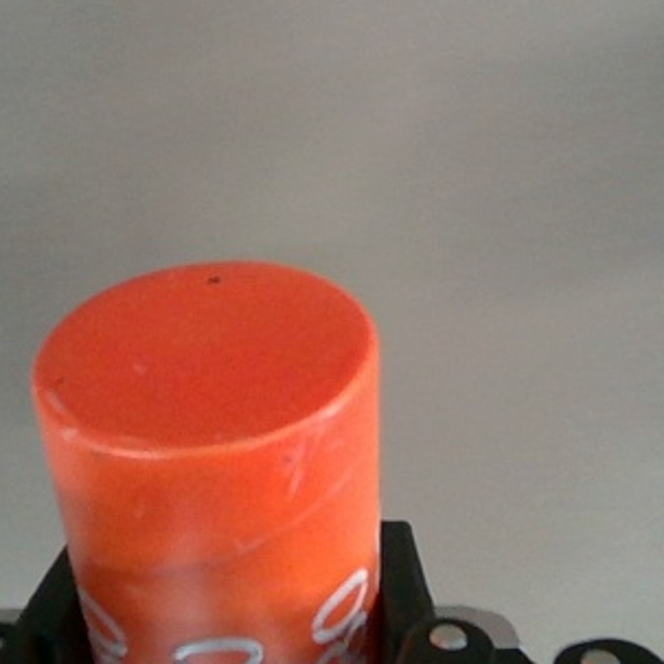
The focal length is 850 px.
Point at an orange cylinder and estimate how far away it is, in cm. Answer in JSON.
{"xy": [207, 397], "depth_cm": 10.3}
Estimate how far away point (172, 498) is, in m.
0.10
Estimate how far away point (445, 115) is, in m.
0.26
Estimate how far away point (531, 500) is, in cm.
33.1
